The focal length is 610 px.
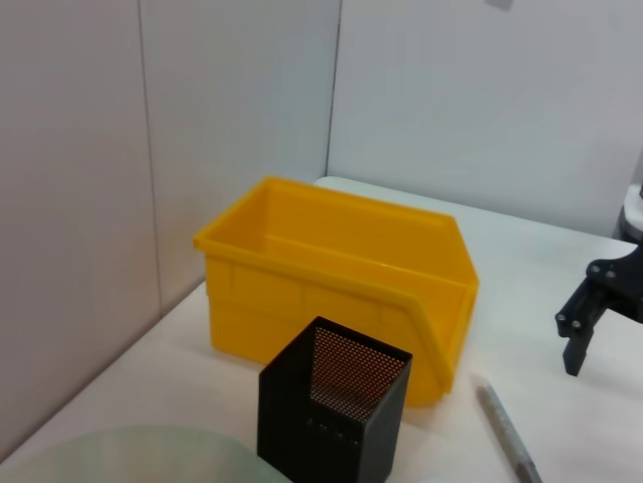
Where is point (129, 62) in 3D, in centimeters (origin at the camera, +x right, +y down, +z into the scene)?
(-13.6, -13.3, 45.2)

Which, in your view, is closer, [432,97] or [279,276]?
[279,276]

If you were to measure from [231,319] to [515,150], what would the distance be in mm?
472

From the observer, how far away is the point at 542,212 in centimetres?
82.1

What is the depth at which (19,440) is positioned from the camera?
0.446 meters

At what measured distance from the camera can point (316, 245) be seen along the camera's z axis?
0.590 meters

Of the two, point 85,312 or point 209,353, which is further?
point 209,353

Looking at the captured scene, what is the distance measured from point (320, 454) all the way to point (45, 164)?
25.4 centimetres

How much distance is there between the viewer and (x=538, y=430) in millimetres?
488

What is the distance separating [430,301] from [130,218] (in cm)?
27.4

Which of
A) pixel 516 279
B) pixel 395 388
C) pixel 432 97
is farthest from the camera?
pixel 432 97

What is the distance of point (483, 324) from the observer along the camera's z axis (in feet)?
1.980

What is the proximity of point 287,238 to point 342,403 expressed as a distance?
0.205m

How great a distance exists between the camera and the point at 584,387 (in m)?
0.533

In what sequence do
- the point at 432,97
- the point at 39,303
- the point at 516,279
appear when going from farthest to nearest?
1. the point at 432,97
2. the point at 516,279
3. the point at 39,303

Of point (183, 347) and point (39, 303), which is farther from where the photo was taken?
point (183, 347)

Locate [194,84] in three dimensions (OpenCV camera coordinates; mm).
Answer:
(-104, -139, 534)

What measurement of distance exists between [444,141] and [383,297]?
0.443 meters

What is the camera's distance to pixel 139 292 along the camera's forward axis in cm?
53.9

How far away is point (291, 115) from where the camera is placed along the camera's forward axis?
73.7cm

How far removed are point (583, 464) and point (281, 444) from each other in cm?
23.9

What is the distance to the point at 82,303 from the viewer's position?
1.552 ft

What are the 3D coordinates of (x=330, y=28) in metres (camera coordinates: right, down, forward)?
(0.020, -0.273, 0.779)
